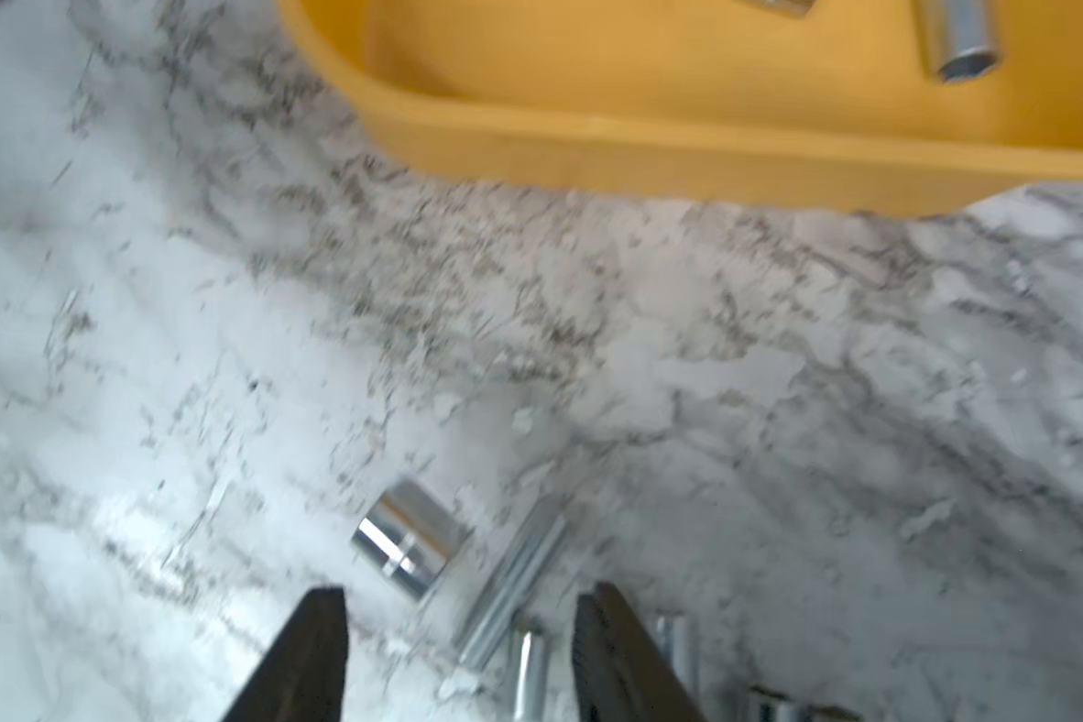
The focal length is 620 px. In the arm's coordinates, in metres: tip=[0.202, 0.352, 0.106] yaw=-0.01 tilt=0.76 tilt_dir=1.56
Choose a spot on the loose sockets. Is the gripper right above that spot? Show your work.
Loose sockets: pixel (413, 540)
Where the gripper would land: (464, 557)
Offset right in the picture ≈ -0.016 m
Offset up in the picture ≈ 0.004 m
Picture right, in the arm's axes = (cos(yaw), sin(yaw)) = (cos(-0.01), sin(-0.01)) = (1.000, -0.010)
Picture up, in the arm's axes = (-sin(yaw), cos(yaw)) = (0.010, 1.000)
Move = offset right · picture right + offset up · picture up = -0.016 · (1.000, -0.010) + 0.004 · (0.010, 1.000) = (-0.016, 0.004) m
Target = tip + move = (0.202, 0.352) + (-0.016, 0.004) = (0.186, 0.356) m
Length of the move = √((-0.016)² + 0.004²) = 0.016 m
Lined up (within 0.02 m)? 0.016 < 0.02, so yes
